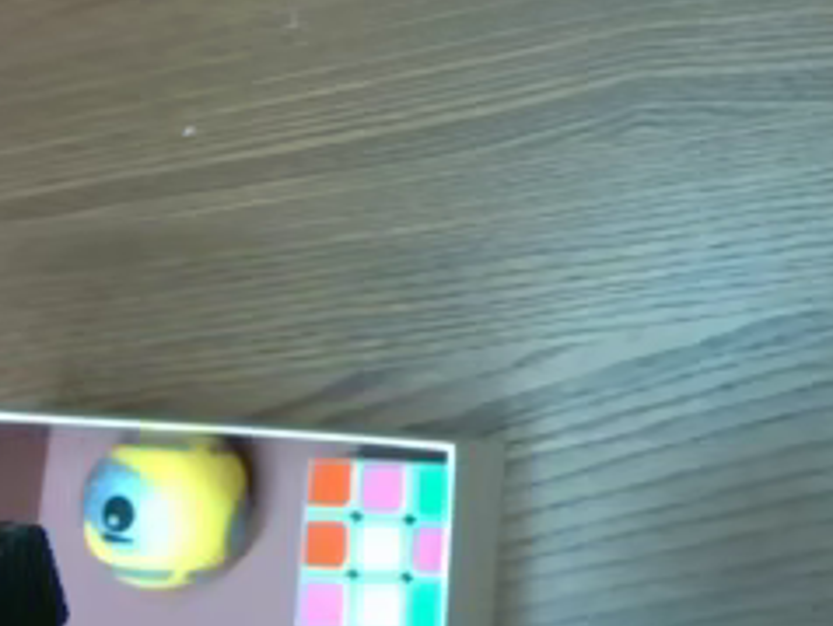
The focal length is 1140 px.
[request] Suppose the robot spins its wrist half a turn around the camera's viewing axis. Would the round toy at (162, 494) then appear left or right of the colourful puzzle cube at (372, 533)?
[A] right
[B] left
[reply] A
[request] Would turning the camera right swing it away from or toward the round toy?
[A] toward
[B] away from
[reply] B
